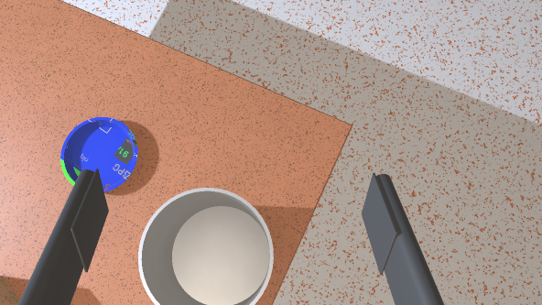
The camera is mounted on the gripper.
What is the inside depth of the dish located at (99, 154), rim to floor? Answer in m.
0.013

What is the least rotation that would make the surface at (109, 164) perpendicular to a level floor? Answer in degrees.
90

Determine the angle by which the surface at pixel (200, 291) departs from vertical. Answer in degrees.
90

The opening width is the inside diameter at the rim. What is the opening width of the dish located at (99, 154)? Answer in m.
0.095

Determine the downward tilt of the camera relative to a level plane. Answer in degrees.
76

